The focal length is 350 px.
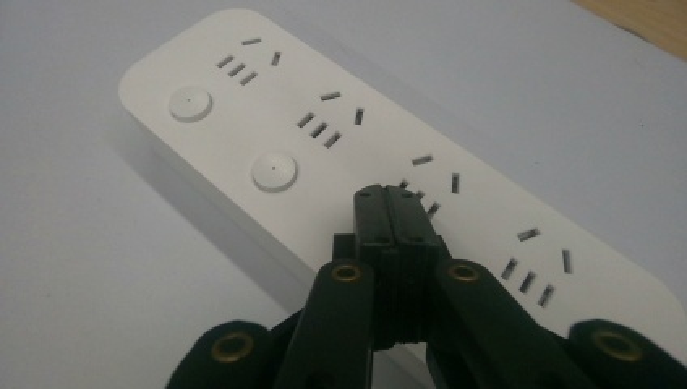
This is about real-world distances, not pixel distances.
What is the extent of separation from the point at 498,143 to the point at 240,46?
0.400 feet

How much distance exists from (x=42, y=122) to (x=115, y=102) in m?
0.03

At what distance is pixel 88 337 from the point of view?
0.395 ft

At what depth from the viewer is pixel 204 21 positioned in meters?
0.14

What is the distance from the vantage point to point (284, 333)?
2.61 inches

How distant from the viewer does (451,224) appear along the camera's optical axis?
11.2cm

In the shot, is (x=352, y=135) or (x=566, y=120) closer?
(x=352, y=135)

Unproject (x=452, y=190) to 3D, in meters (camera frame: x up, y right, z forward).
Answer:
(0.001, 0.037, 0.120)

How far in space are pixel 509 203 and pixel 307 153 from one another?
0.07 meters

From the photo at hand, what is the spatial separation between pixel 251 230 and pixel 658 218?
174 mm

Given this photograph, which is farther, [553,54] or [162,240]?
[553,54]

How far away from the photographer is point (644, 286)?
10.7 cm

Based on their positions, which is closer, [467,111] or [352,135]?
[352,135]

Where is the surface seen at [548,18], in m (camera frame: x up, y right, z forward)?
(0.103, 0.120, 0.205)

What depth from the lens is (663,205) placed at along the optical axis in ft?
0.52

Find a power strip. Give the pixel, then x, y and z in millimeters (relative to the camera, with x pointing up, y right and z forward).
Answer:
[341, 132], at (22, -1, 124)

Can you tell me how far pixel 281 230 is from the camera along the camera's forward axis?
108 millimetres

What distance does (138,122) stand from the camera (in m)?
0.12
